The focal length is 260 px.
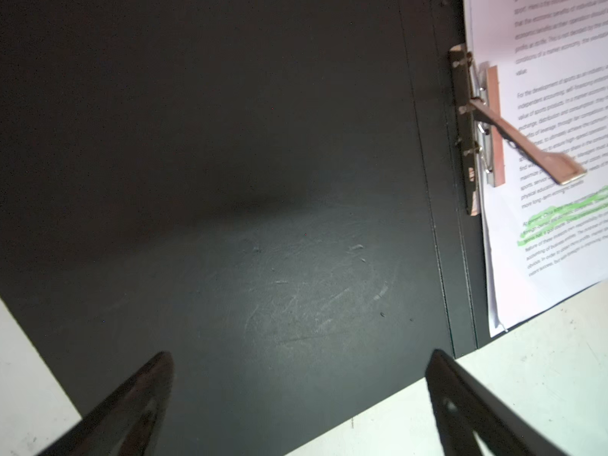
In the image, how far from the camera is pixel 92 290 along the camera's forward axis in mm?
128

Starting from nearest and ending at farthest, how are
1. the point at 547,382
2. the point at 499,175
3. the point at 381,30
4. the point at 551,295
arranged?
the point at 381,30
the point at 499,175
the point at 551,295
the point at 547,382

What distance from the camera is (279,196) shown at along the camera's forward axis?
143mm

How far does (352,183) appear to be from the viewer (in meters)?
0.153

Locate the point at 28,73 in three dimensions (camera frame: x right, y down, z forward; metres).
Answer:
(-0.118, -0.062, 0.104)

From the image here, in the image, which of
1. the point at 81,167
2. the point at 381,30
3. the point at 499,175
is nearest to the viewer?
the point at 81,167

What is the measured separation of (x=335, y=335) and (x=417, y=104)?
0.145 meters

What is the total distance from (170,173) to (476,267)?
0.212 m

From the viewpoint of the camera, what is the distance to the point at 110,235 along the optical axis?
12.5 cm

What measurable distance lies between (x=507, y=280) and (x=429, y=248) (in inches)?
3.11

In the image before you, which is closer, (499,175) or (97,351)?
(97,351)

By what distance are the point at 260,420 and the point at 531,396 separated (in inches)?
10.01

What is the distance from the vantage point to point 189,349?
14.8cm

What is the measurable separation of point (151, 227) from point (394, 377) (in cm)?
19.1

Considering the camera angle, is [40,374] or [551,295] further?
[551,295]

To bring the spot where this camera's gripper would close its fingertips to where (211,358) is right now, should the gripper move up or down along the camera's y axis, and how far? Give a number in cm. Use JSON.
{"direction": "down", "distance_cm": 2.4}

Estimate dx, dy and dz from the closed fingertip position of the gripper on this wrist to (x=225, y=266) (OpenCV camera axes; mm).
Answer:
(-41, -29, 49)

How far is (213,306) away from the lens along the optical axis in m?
0.147

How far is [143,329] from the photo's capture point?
139 mm

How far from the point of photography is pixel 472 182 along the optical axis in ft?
0.569

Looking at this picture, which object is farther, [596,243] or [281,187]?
[596,243]

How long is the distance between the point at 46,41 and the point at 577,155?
1.075 feet

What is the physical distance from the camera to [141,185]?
124mm

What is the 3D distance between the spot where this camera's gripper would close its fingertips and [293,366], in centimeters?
8.3

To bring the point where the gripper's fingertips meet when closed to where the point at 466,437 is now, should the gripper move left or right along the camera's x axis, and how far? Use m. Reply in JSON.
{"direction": "right", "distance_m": 0.054}

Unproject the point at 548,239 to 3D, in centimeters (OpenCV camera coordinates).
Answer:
(19.0, 0.8, 20.5)

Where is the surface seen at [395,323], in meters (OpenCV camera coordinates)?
(0.064, 0.063, 0.184)
